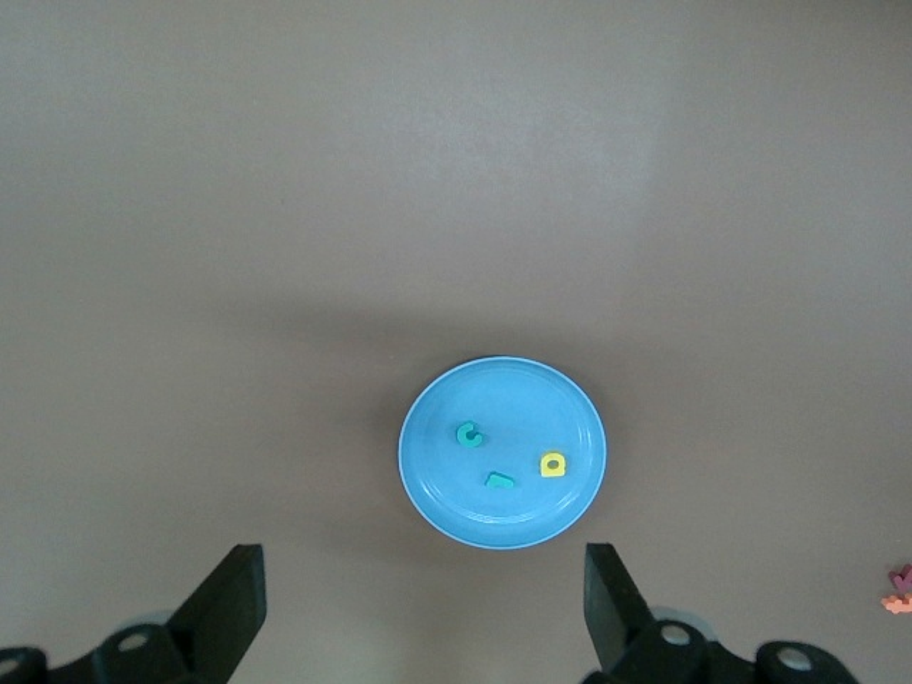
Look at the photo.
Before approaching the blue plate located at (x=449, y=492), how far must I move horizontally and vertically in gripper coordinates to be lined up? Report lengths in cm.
left by 0.1 cm, down by 11.5 cm
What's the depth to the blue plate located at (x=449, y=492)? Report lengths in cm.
55.1 cm
